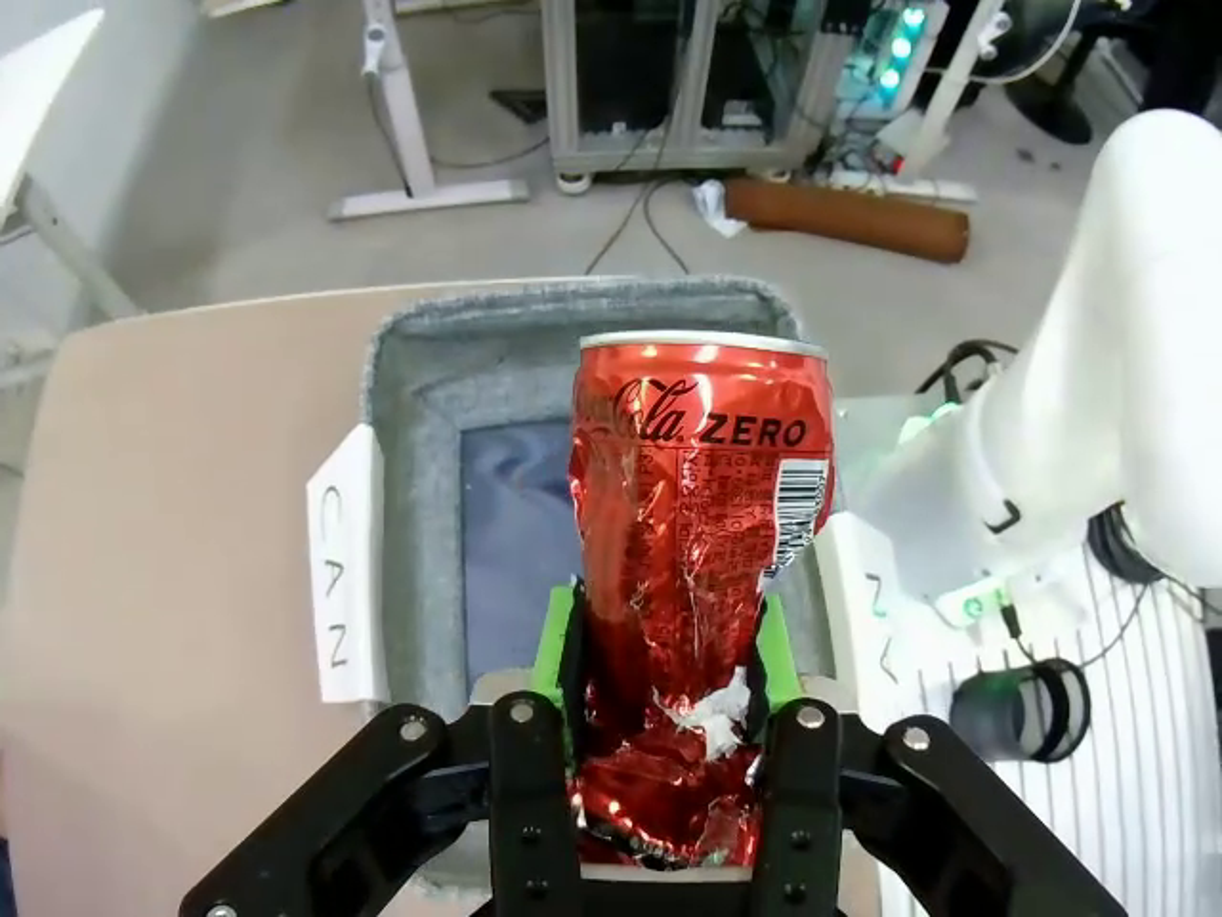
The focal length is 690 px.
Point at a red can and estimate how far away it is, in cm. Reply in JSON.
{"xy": [701, 428], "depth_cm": 11.5}
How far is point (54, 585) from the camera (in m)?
0.382
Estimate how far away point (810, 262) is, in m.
1.500
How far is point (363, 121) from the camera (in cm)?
168.0
